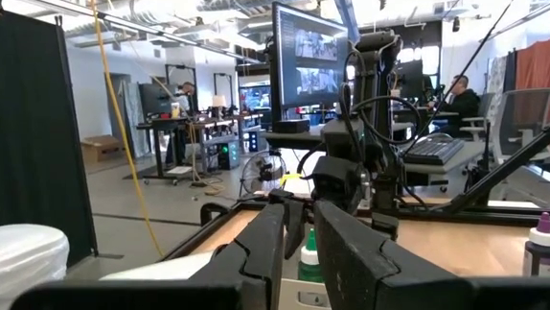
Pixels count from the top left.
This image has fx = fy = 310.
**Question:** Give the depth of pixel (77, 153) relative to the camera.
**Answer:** 215 cm

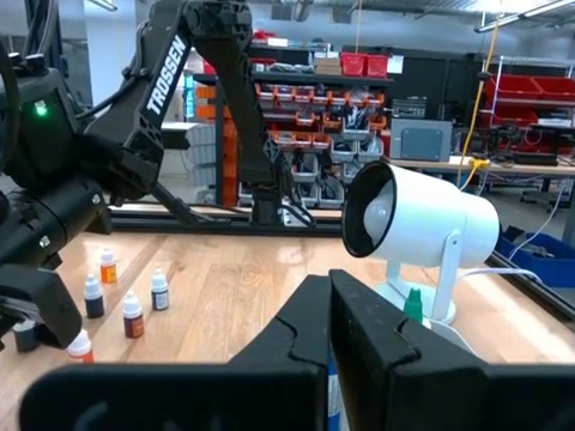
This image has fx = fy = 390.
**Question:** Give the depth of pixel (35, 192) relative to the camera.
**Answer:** 30 cm

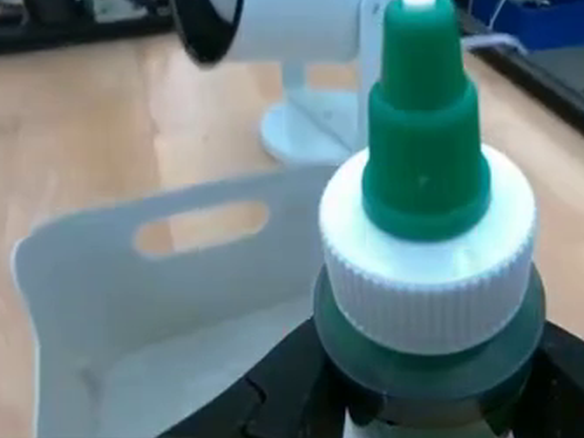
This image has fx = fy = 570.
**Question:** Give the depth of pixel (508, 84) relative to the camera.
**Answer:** 48 cm

